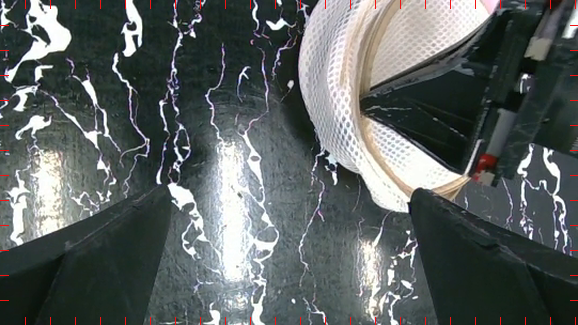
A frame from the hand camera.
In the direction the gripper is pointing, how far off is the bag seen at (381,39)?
15.3 cm
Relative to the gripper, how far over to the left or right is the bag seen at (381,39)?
5.8 cm to the right
